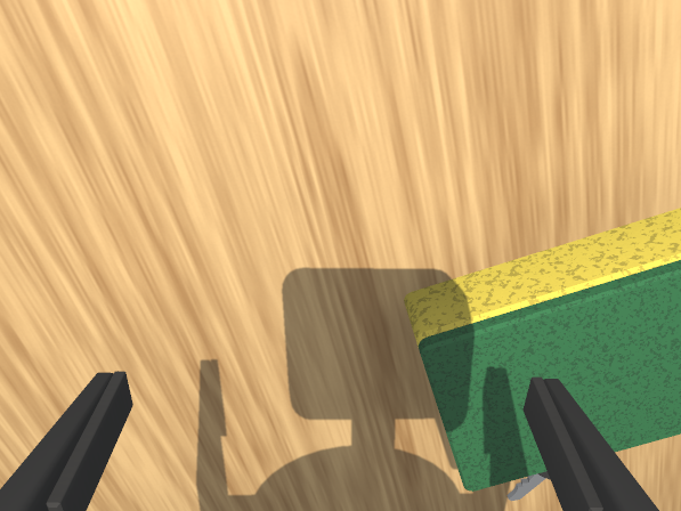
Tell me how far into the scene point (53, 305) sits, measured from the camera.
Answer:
Roughly 18.9 centimeters.
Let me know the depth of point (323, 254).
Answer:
Looks like 18.6 centimeters.
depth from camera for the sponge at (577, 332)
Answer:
Depth: 16.6 centimeters.
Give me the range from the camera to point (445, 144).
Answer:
It's roughly 17.1 centimeters from the lens.
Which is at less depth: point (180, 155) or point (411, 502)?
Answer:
Point (180, 155) is closest.
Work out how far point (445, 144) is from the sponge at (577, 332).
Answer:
It's about 7.1 centimeters.
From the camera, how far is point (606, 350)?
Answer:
Looks like 17.0 centimeters.
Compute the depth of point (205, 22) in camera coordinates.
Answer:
Around 15.0 centimeters.
